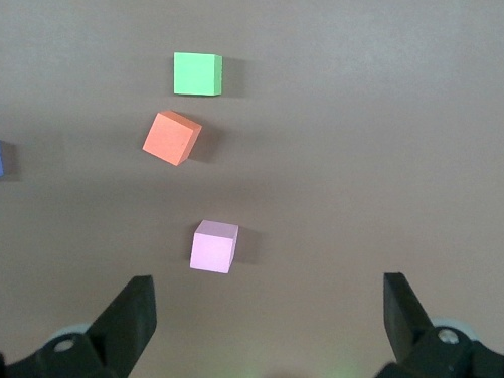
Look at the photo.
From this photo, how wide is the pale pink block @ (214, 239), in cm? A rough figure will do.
Roughly 7 centimetres.
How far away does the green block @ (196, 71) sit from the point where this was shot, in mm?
I'd estimate 568 millimetres.
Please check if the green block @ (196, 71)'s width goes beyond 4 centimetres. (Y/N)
Y
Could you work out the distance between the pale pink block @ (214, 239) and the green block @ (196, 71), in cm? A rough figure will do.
Best guess: 26 centimetres.
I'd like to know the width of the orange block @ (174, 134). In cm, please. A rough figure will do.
The orange block @ (174, 134): about 7 centimetres.
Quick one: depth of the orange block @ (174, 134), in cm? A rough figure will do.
Around 58 centimetres.
